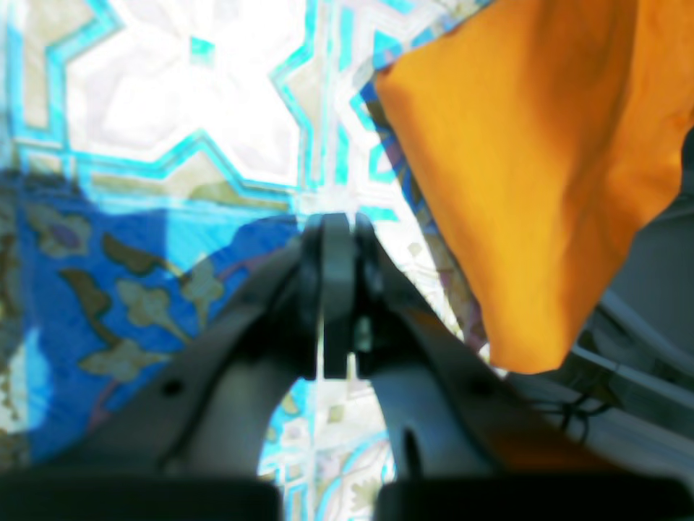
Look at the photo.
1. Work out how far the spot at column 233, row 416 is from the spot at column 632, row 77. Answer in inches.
It's about 9.5 in.
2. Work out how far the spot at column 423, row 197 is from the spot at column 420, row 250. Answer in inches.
It's about 0.9 in.
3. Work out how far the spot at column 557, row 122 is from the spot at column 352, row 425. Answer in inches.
It's about 5.8 in.
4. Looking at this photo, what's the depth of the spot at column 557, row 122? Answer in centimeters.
Roughly 15.9 cm.
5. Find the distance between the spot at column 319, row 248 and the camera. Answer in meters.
About 0.093 m from the camera.
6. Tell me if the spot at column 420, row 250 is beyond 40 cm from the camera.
no
